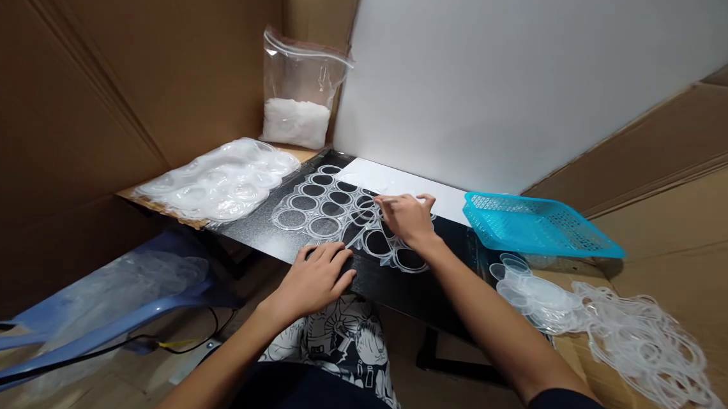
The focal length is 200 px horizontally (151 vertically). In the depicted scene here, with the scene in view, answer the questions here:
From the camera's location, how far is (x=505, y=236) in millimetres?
525

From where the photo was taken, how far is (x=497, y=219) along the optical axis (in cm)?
57.0

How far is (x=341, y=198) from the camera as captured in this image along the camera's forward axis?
19.43 inches

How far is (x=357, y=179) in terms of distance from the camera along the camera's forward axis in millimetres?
572

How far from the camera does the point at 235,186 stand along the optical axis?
403 mm

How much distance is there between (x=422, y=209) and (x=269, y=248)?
0.288 meters

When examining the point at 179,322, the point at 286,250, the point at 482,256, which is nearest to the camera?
the point at 286,250

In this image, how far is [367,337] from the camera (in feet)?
1.225

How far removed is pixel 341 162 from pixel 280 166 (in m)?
0.202

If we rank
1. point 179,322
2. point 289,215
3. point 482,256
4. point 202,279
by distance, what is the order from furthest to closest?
1. point 179,322
2. point 202,279
3. point 482,256
4. point 289,215

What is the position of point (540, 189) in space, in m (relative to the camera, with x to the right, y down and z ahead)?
(0.475, -0.055, 0.587)

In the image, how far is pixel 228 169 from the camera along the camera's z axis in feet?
1.336

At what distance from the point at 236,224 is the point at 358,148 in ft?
1.551

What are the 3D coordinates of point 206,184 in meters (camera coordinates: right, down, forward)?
(-0.324, -0.054, 0.381)

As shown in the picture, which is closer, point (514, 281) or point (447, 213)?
point (514, 281)

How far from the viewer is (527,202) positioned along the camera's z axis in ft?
1.950

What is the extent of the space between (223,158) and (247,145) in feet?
0.237

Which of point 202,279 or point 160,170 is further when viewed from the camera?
point 202,279

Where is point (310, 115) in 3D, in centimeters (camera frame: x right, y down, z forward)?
(-14.4, -31.9, 51.4)

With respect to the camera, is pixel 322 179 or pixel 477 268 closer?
pixel 477 268

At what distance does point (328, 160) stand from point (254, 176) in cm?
24.9

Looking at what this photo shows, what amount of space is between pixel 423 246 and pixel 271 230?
279mm

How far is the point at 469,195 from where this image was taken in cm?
54.4
